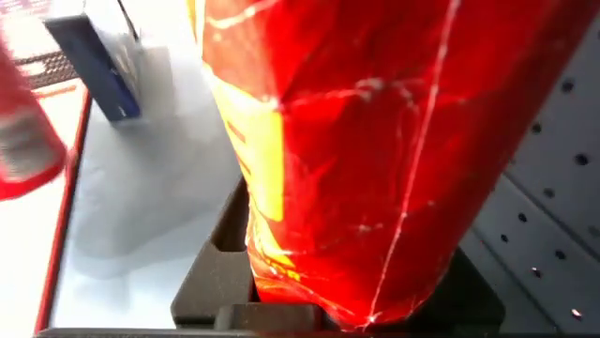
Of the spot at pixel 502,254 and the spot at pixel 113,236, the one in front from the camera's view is the spot at pixel 502,254.
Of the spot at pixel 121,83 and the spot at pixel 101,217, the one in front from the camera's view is the spot at pixel 101,217.
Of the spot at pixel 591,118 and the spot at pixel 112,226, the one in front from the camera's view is the spot at pixel 591,118.
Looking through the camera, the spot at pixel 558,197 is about 16 cm away.
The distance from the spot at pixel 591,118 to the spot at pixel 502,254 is 11 cm.
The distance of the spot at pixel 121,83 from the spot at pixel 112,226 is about 15 cm.
